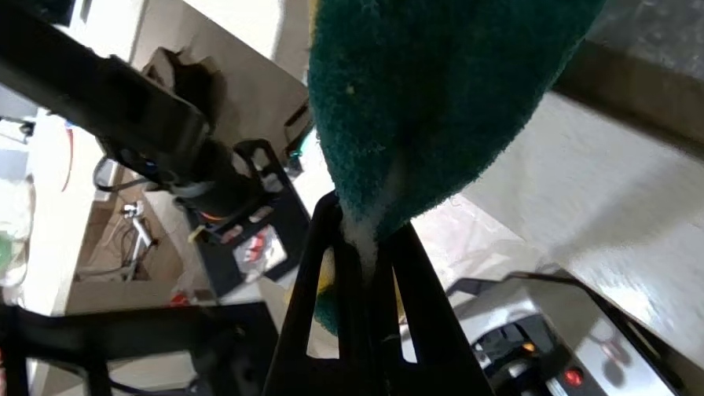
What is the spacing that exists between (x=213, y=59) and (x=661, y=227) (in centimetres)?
262.0

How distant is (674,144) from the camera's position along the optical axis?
334 mm

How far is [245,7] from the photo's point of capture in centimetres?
69.2

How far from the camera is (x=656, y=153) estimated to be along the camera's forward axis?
0.339 meters

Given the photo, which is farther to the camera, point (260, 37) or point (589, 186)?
point (260, 37)

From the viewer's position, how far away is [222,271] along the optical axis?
0.657 m

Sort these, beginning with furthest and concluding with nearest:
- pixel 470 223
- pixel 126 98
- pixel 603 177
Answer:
pixel 470 223, pixel 126 98, pixel 603 177

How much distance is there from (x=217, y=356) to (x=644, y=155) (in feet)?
0.989

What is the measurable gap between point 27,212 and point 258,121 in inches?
40.08

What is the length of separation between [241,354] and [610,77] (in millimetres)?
312

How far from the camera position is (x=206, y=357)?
0.304 m

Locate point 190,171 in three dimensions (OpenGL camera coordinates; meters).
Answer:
(-0.193, 0.031, -0.589)

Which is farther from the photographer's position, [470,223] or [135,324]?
[470,223]

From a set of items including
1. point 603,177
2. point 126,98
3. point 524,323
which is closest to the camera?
point 603,177

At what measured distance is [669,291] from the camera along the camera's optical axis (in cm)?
32.6

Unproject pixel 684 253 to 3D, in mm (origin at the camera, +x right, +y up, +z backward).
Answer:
(202, -34, -323)

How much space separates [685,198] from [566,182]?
7.3 centimetres

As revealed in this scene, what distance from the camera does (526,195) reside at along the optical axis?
1.303 feet

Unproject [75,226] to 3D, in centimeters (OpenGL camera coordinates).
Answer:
(-78.2, -8.0, -135.8)

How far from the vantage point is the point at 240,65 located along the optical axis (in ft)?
8.075

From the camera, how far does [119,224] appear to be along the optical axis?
3372 mm

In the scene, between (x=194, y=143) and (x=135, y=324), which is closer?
(x=135, y=324)

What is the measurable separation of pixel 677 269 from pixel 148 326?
0.321m
